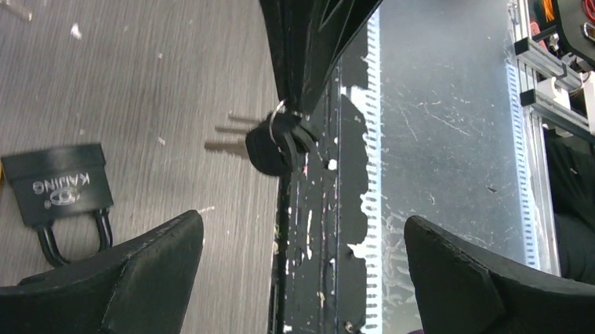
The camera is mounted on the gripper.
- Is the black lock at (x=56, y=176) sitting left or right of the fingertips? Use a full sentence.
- Compared with the jaws, the black lock is off to the left.
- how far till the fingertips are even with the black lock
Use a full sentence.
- To be level with the black lock, the gripper must still advance 2.5 in.
